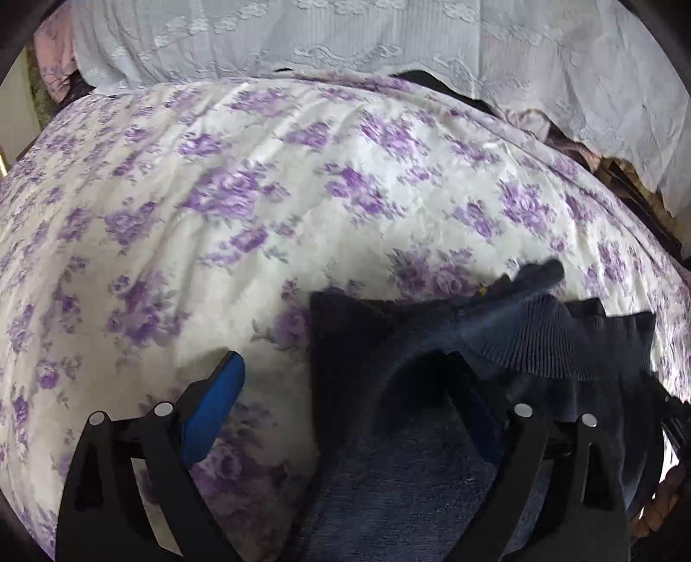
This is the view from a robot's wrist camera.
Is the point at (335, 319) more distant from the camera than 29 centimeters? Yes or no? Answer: no
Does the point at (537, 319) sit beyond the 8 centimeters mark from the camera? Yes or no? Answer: yes
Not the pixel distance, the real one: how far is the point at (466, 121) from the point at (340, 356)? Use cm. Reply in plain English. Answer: That's roughly 32.2 centimeters.
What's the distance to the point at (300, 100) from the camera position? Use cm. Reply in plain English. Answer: Approximately 23.7 centimeters.
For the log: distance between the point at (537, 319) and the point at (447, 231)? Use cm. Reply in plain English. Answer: Roughly 9.3 centimeters.
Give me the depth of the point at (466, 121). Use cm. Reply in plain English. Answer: Maybe 26.3 centimeters.
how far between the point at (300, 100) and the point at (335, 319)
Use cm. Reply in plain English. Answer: Around 25.0 centimeters, point to point.
